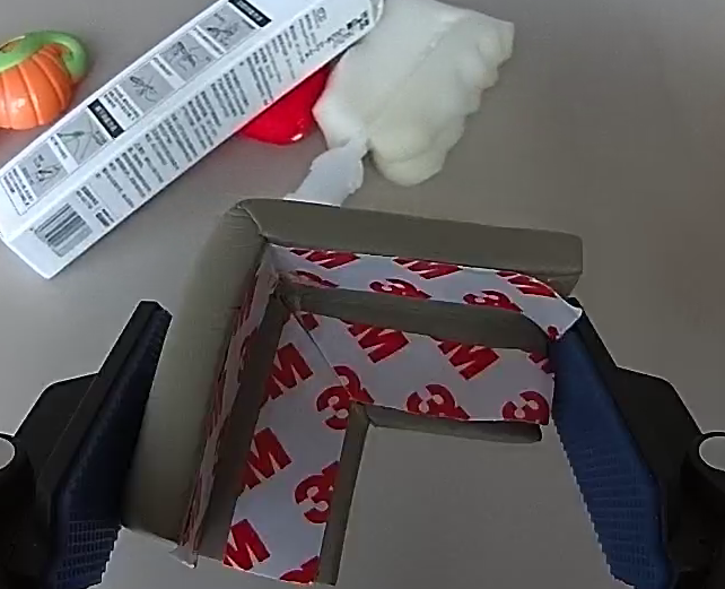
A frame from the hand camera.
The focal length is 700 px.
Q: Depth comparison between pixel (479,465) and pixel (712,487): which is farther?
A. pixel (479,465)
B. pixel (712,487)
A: A.
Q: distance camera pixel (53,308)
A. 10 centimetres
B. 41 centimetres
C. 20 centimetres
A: C.
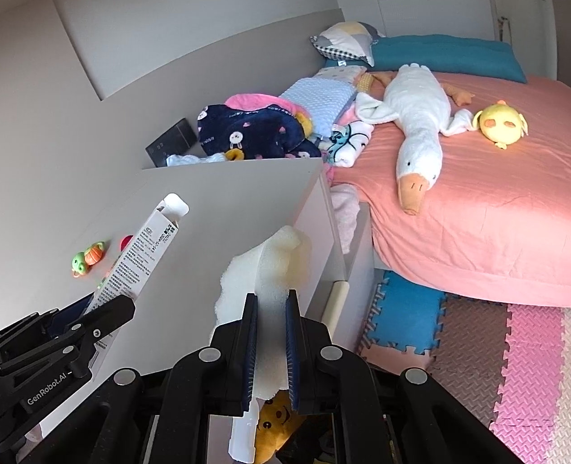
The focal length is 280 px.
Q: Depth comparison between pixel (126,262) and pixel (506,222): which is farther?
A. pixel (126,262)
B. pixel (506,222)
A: B.
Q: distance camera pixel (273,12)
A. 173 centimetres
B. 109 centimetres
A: B.
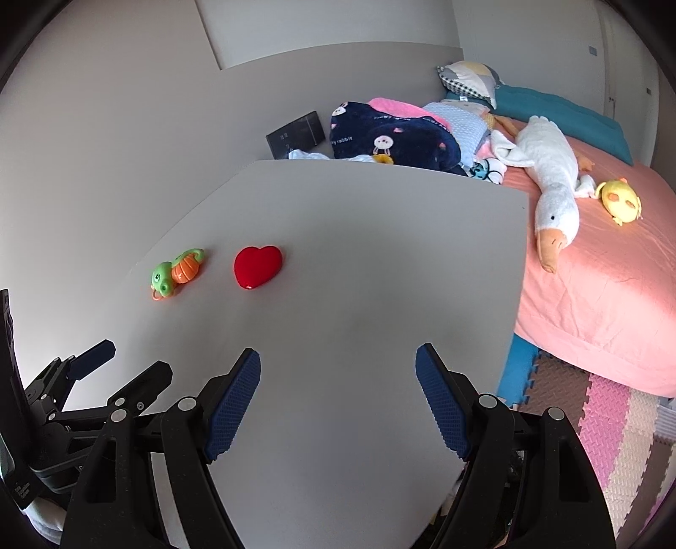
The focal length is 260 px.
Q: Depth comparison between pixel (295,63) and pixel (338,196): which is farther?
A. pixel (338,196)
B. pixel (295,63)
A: B.
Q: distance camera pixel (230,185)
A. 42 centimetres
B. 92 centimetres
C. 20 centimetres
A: A.
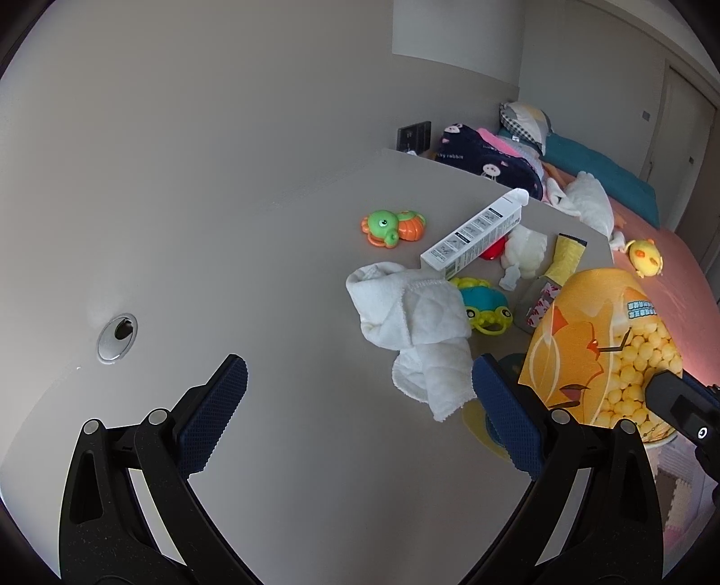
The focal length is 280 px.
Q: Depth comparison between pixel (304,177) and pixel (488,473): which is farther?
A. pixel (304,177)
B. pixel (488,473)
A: A.
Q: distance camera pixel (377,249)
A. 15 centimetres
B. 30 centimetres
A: B.
